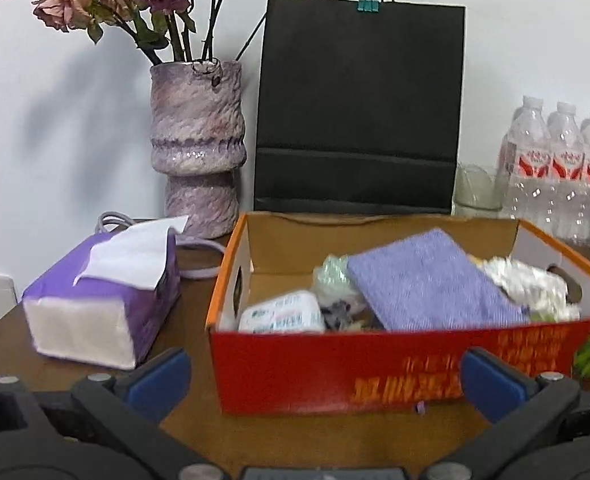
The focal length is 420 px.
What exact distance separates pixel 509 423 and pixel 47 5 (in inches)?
20.38

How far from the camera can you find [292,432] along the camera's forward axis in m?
0.26

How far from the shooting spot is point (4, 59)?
2.085 feet

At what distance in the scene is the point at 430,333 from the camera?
0.24m

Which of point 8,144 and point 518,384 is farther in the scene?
point 8,144

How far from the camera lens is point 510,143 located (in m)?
0.57

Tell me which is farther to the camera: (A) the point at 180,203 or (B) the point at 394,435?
(A) the point at 180,203

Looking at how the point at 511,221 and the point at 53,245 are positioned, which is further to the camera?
the point at 53,245

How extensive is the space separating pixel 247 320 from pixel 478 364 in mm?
217

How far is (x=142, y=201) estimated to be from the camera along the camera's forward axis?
2.303 feet

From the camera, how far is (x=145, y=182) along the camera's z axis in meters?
0.69

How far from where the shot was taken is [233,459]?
0.23 metres

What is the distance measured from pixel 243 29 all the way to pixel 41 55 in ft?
1.30

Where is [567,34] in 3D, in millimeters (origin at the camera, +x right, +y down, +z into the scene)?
(433, -339, 524)

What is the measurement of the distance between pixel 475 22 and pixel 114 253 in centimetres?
58.3

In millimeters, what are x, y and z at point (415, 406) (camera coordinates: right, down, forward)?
(83, 116, 270)

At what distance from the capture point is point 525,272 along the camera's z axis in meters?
0.32

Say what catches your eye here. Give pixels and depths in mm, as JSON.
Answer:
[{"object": "purple-wrapped tissue pack", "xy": [101, 300], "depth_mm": 288}, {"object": "white packet", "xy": [281, 313], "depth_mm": 303}, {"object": "purple cloth", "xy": [428, 280], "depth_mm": 333}, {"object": "worktop", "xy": [192, 319], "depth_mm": 389}, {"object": "red cardboard box", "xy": [386, 371], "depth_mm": 255}]
